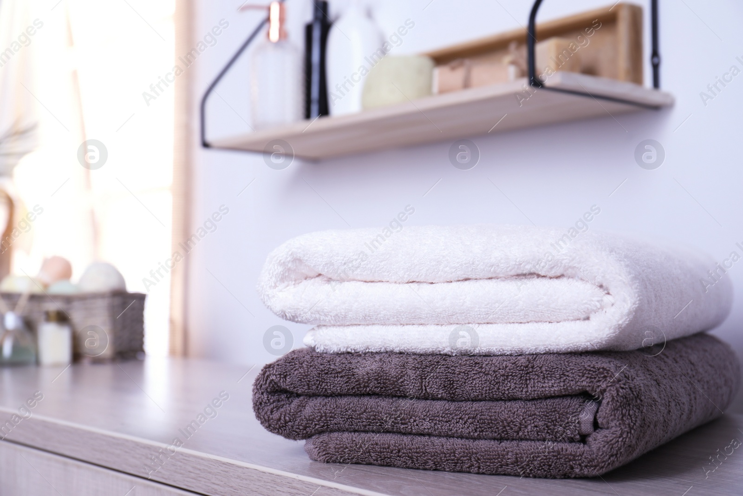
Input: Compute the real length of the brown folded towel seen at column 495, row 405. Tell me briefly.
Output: Maybe 363 millimeters.
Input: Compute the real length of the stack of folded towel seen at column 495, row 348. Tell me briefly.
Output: Maybe 357 millimeters.
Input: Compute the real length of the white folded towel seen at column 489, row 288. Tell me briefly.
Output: Maybe 364 millimeters.
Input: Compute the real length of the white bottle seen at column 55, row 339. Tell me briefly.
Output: Maybe 83 millimeters.
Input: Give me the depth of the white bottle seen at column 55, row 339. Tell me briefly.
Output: Close to 1625 millimeters.
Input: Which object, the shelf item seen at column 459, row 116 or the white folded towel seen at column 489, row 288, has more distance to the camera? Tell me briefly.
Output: The shelf item is the more distant one.
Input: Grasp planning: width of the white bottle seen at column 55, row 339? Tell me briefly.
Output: About 51 millimeters.
